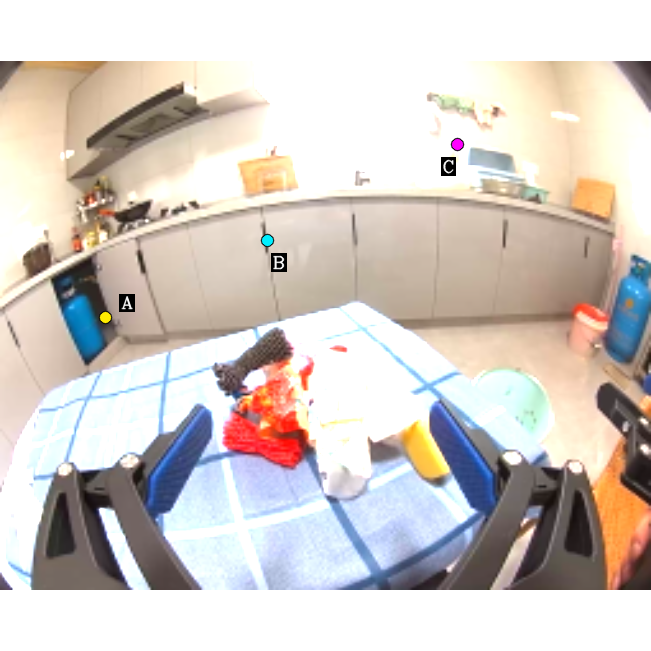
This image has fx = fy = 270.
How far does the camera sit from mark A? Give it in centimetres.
145.8
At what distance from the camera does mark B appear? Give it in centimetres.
123.3
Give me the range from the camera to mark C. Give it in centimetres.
135.1
